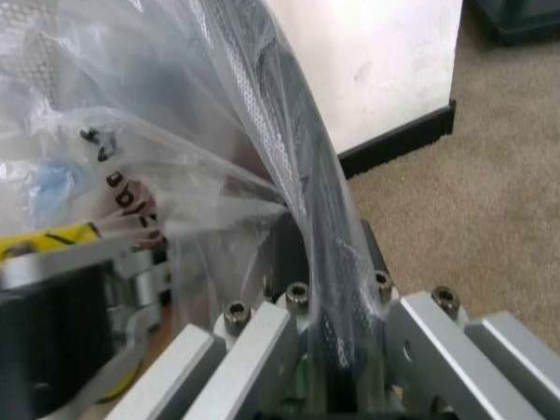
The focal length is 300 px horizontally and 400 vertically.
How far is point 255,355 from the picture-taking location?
69mm

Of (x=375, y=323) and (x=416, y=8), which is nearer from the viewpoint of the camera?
(x=375, y=323)

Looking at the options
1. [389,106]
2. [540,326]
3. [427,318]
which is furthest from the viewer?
[389,106]

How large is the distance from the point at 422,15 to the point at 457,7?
67mm

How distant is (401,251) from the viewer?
0.486 metres

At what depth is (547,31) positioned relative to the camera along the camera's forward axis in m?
0.657

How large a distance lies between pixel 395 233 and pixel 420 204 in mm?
66

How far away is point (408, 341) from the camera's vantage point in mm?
78

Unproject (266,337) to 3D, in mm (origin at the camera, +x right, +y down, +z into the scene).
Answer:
(-3, 23, 74)

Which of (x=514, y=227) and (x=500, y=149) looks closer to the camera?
(x=514, y=227)

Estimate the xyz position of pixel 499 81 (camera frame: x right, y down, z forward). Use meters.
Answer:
(0.482, -0.211, 0.654)

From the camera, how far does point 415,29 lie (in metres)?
0.484

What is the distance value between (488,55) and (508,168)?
0.304 meters

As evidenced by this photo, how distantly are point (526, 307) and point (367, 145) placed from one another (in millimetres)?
303

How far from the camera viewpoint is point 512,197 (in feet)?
1.607

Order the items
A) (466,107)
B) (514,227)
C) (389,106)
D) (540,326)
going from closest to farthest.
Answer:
(540,326) → (514,227) → (389,106) → (466,107)

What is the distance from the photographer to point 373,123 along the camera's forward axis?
1.809 ft

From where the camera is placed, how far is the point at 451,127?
0.594 meters

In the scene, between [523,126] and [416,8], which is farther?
[523,126]

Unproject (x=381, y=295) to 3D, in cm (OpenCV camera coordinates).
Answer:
(3.1, 2.0, 9.2)

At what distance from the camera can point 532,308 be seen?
0.392m

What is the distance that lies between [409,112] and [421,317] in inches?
21.68

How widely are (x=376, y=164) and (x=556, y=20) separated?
47.3 cm
